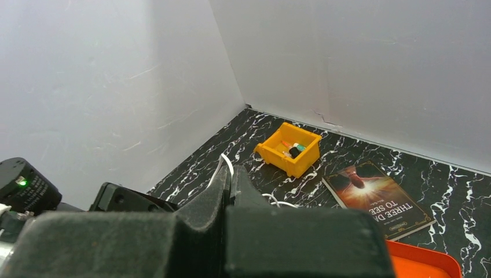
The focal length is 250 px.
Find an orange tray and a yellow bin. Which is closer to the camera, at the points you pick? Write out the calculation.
Orange tray: pixel (418, 262), depth ≈ 46.5 cm
Yellow bin: pixel (290, 134), depth ≈ 78.1 cm
Comparison: 46.5 < 78.1
Closer to the camera: orange tray
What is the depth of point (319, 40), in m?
0.672
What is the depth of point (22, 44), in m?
0.560
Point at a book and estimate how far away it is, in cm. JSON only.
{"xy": [365, 190], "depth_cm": 60.2}
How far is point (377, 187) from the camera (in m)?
0.602
